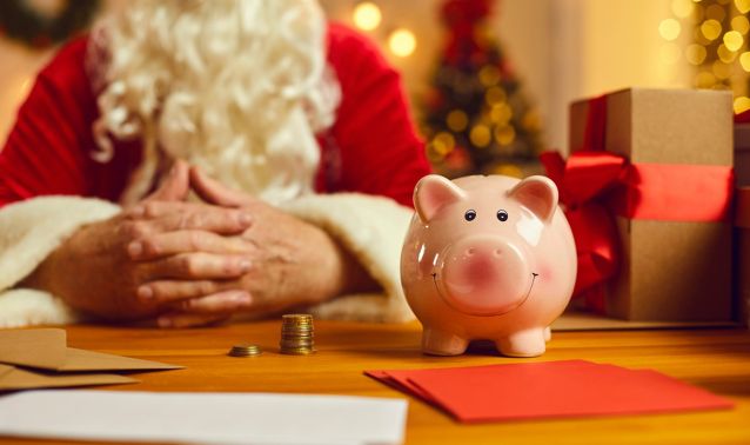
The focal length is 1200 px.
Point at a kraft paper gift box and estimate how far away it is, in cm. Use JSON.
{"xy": [678, 168], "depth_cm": 93.4}
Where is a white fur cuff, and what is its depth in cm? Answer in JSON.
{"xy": [367, 246], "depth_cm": 98.1}
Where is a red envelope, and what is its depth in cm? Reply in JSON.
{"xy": [549, 392], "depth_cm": 68.8}
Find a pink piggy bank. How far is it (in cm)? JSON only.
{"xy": [488, 264], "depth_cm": 75.6}
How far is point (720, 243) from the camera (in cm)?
94.2
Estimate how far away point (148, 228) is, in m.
0.944
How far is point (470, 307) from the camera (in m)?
0.767
